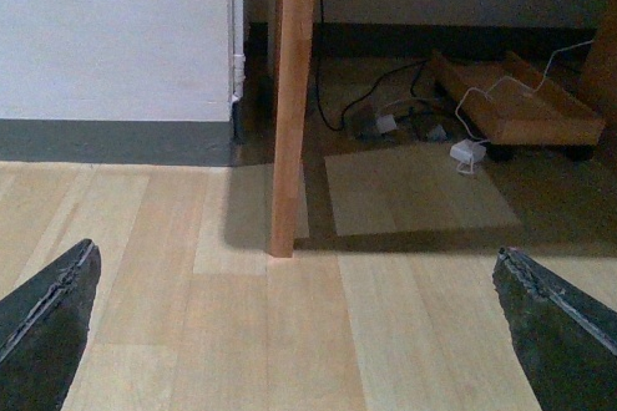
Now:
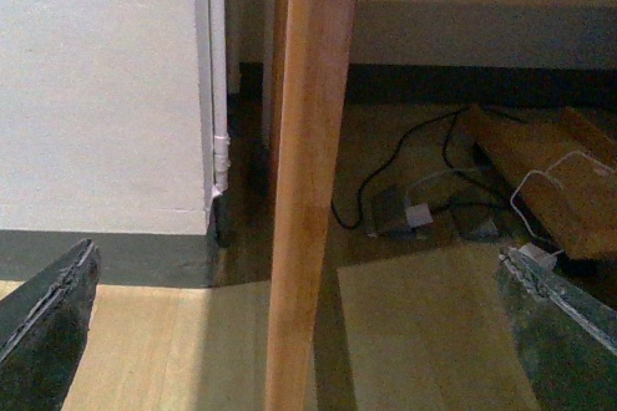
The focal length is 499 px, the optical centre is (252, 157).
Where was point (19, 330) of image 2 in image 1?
on the gripper
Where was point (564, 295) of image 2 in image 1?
on the gripper
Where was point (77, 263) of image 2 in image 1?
on the gripper
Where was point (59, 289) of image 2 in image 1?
on the gripper
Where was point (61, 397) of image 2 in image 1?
on the gripper
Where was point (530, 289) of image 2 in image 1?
on the gripper
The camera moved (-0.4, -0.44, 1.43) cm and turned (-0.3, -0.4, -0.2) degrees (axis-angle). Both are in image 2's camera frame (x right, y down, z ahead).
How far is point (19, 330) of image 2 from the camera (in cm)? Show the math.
In image 1: it moves with the camera, so can't triangulate
Depth ~ 7.3 cm
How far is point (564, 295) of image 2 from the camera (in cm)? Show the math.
In image 1: it moves with the camera, so can't triangulate
Depth ~ 8.4 cm
